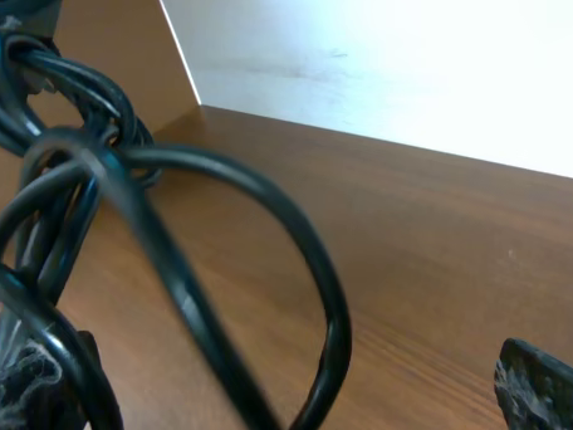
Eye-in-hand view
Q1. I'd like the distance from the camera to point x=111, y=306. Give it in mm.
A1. The camera is 645 mm from point x=111, y=306.

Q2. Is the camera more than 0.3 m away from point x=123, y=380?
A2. yes

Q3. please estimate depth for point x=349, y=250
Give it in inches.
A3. 24 in.

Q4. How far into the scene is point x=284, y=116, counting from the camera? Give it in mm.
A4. It's about 989 mm away.

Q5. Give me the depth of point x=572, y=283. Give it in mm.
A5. I'd say 484 mm.

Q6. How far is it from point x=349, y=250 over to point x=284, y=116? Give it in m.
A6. Best guess: 0.49 m.

